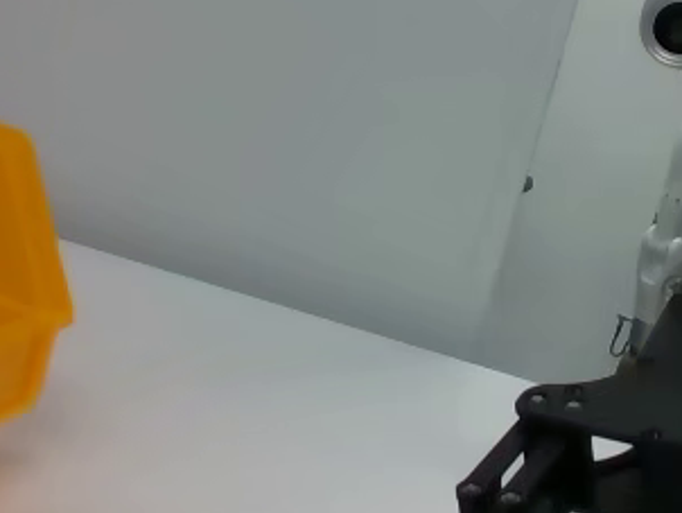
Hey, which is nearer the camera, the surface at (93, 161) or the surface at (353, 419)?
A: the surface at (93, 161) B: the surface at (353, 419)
B
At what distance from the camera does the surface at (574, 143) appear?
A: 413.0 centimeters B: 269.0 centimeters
B
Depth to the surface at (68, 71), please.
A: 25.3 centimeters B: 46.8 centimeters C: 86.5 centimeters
C
